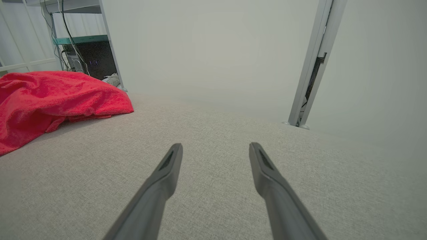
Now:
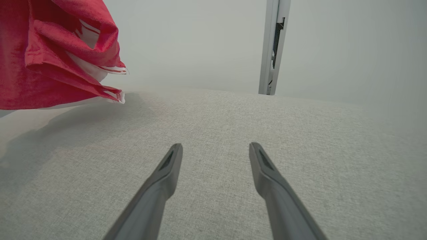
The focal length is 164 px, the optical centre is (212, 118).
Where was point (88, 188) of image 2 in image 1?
hidden
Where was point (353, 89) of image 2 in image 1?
[392, 133]
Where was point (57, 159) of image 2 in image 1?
[105, 172]
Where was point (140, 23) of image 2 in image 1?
[183, 41]
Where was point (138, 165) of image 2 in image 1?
[183, 192]
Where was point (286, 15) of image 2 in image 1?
[329, 50]
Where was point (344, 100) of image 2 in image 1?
[381, 143]
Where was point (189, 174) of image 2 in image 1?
[236, 213]
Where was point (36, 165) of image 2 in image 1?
[84, 174]
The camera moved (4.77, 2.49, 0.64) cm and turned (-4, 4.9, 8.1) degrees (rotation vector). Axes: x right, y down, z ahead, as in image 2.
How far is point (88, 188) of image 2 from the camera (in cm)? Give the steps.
Match in image 1: hidden, so can't triangulate
Estimated depth: about 16.9 cm
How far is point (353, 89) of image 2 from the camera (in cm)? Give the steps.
Match in image 1: (392, 133)
Lens distortion: too large to triangulate
Estimated depth: about 43.0 cm
